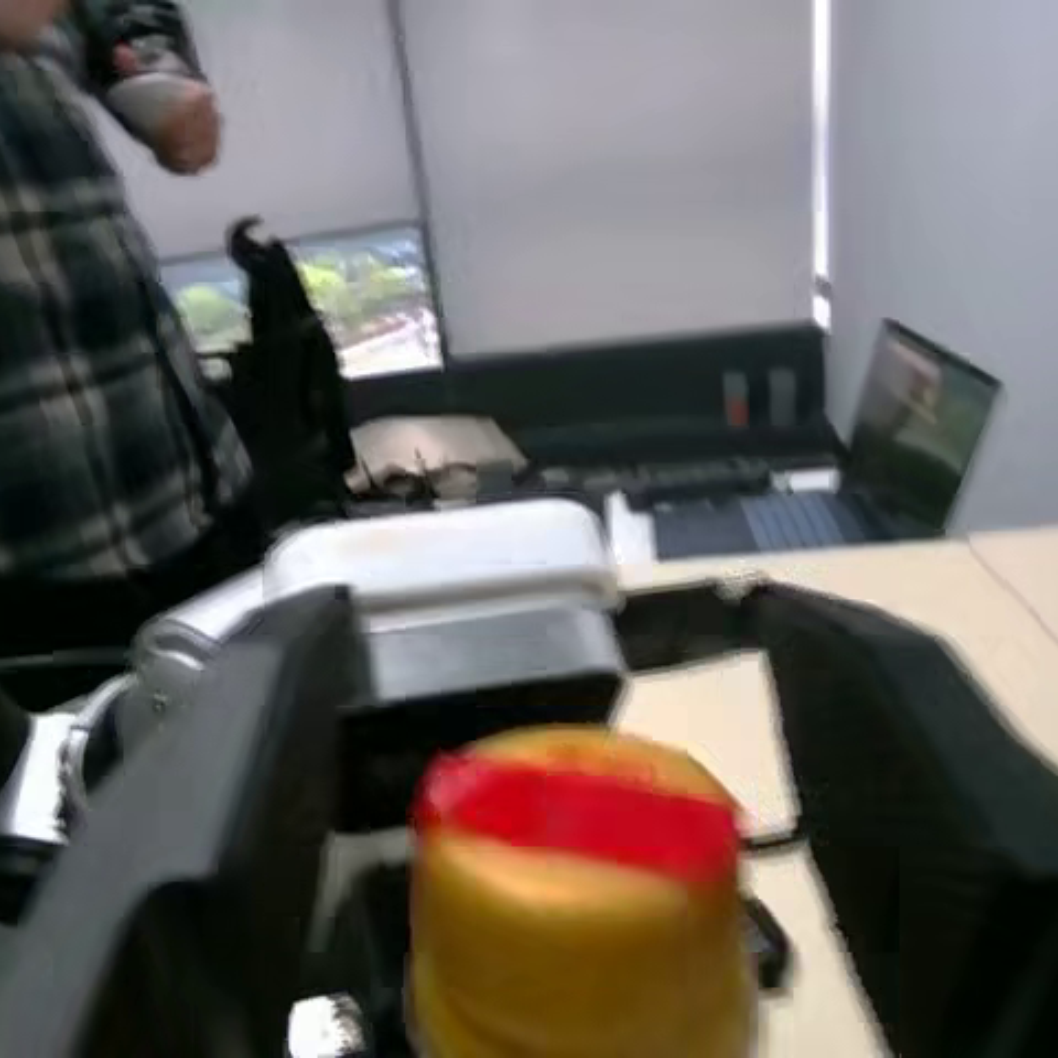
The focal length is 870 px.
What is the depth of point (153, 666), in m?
0.230
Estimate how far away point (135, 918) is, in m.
0.060
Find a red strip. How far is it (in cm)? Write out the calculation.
Location: (611, 821)
Endpoints: (421, 788), (737, 847)
Size in pixels = sqrt((737 - 421)^2 + (847 - 788)^2) = 321 px
Actual size: about 2.8 cm
Distance = focal length * actual size / size in pixels = 870 * 2.8 / 321 = 7.6 cm
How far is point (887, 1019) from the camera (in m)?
0.078
